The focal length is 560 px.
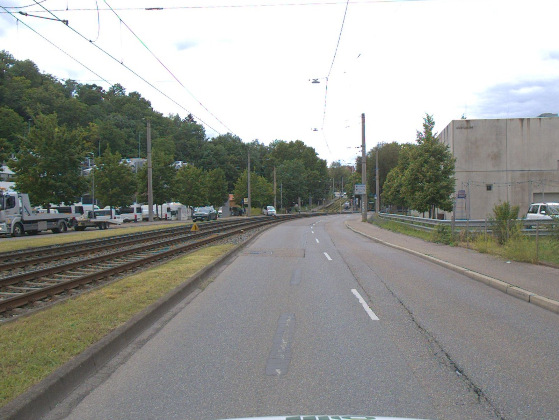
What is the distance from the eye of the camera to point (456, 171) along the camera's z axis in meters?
36.7

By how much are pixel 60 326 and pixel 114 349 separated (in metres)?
1.29

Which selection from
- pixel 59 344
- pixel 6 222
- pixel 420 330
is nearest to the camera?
pixel 59 344

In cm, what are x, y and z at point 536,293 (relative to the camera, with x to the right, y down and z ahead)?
(459, 142, 992)

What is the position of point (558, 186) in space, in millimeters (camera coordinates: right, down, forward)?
(20335, -1602, 40357)

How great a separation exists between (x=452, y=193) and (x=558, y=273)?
24.1 meters

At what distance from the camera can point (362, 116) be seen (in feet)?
199

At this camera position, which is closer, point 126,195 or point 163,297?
point 163,297

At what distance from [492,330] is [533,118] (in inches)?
1484

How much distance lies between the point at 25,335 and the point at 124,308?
61.0 inches

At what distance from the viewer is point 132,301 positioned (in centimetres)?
838

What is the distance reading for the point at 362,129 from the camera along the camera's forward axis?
60648mm

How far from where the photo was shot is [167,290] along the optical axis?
9.39 metres

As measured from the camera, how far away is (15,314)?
835cm

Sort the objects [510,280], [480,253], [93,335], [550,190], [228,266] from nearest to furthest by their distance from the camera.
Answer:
[93,335] → [510,280] → [228,266] → [480,253] → [550,190]

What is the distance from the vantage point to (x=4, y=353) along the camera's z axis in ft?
17.8

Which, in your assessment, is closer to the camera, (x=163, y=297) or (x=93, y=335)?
(x=93, y=335)

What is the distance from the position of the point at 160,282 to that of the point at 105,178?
5073cm

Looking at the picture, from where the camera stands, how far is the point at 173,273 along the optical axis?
11.8m

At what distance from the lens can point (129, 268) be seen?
14.0 m

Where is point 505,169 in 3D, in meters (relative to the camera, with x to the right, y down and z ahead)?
(16.64, -2.85, 41.01)

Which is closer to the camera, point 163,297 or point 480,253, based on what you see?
point 163,297

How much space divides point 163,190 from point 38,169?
2447 centimetres
